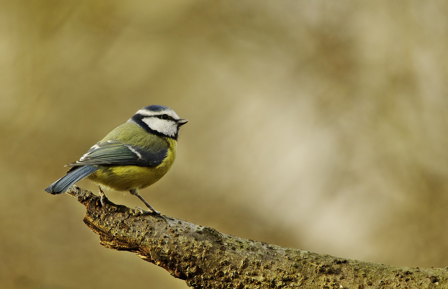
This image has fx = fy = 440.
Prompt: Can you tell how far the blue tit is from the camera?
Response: 28.9 cm

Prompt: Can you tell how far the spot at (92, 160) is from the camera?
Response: 27.5 cm

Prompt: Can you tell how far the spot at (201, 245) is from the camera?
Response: 24.4 cm

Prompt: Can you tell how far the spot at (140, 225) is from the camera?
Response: 25.0 cm

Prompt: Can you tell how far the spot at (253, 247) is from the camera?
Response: 24.8 cm

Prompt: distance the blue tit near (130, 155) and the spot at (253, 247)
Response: 10.3 cm

